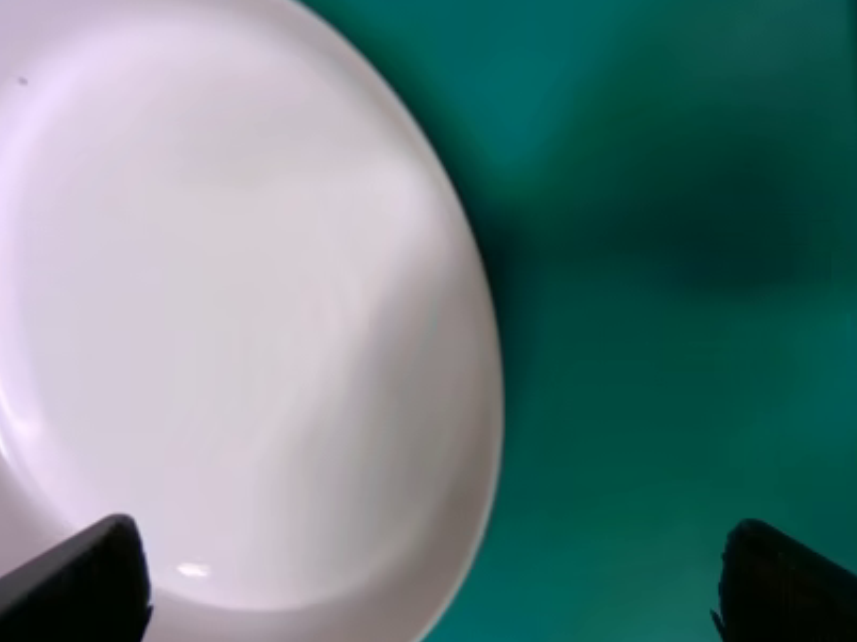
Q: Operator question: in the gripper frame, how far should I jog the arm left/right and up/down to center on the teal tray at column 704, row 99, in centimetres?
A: Right: 5.5 centimetres; up: 5.0 centimetres.
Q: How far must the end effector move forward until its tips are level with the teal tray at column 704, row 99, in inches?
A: 2.9 inches.
